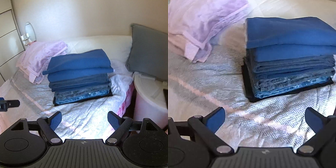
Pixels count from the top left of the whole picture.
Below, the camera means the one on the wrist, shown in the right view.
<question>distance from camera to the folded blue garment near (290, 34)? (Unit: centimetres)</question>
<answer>That's 36.8 cm.</answer>
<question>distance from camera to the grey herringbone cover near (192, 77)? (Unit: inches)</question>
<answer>Estimated at 25.5 in.</answer>
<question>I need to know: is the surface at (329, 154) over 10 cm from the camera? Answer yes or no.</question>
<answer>no</answer>
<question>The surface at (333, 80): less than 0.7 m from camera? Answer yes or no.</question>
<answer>yes</answer>
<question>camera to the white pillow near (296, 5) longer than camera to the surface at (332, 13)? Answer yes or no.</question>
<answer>yes</answer>
